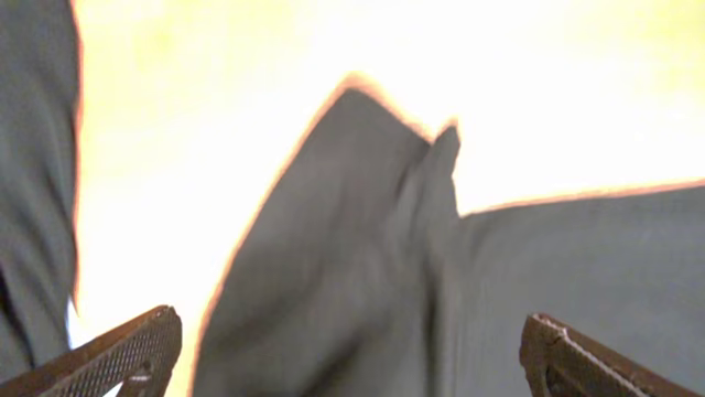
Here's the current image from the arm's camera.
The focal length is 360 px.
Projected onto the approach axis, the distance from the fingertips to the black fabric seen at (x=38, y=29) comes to 28.5 cm.
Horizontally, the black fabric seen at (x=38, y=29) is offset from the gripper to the left.
